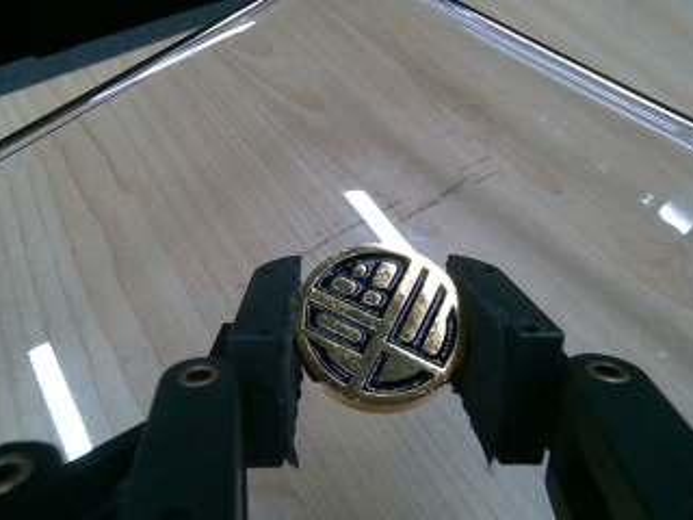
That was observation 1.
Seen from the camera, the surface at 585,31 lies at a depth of 0.26 metres.
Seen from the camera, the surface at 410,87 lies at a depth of 0.23 metres.
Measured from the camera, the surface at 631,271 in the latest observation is 0.19 metres away.
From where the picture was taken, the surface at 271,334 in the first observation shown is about 0.07 metres away.
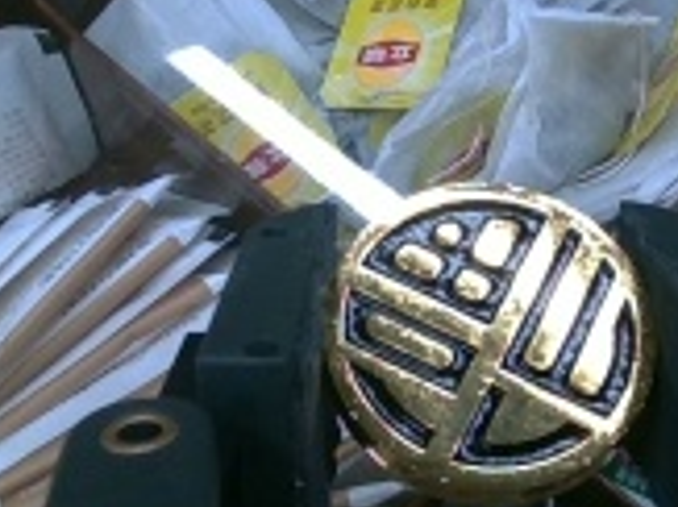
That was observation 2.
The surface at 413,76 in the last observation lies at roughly 0.18 metres from the camera.
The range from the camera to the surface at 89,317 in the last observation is 0.16 metres.
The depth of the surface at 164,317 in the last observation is 0.16 metres.
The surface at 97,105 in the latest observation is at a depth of 0.19 metres.
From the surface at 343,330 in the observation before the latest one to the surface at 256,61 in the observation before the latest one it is 0.20 metres.
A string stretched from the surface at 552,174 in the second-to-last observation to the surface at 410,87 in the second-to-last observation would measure 0.08 metres.
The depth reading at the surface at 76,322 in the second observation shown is 0.16 metres.
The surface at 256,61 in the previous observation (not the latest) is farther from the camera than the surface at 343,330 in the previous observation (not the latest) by 0.16 metres.
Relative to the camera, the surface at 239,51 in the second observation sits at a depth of 0.18 metres.
